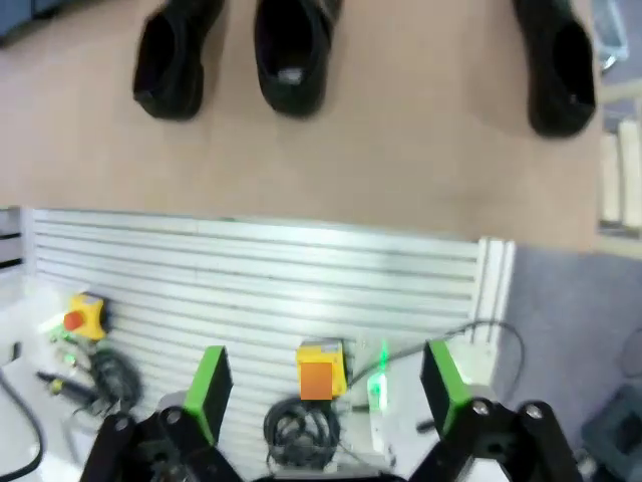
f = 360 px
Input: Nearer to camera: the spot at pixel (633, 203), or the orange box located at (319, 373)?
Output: the orange box located at (319, 373)
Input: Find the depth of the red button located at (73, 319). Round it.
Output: 59 cm
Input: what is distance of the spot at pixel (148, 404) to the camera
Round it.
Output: 69 cm
